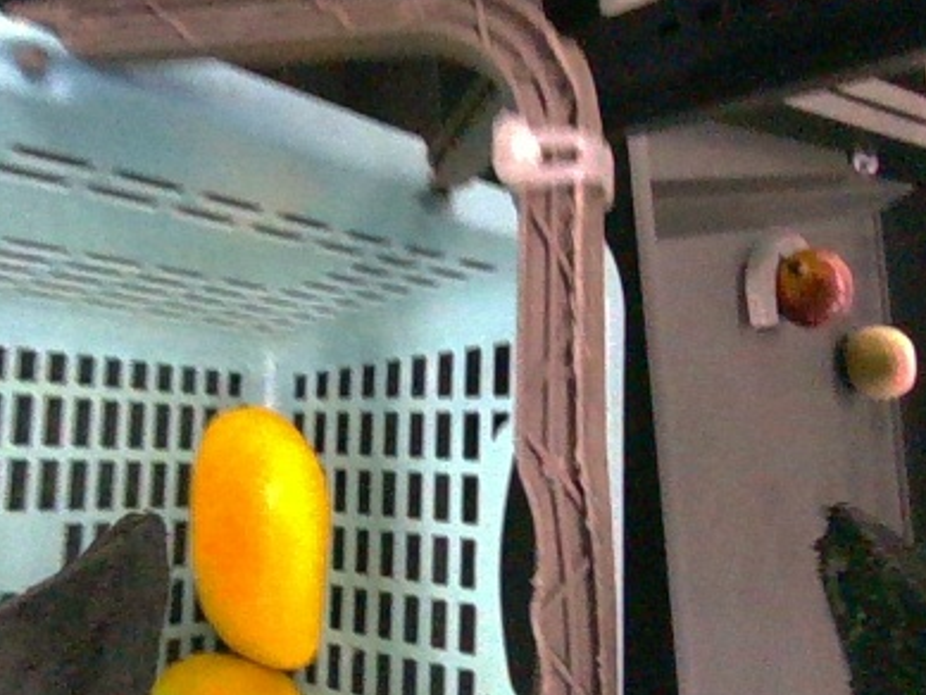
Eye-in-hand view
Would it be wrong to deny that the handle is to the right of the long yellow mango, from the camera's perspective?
yes
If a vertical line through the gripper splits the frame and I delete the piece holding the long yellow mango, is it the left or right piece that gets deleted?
left
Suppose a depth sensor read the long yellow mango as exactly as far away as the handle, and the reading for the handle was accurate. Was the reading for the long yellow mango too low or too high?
too low
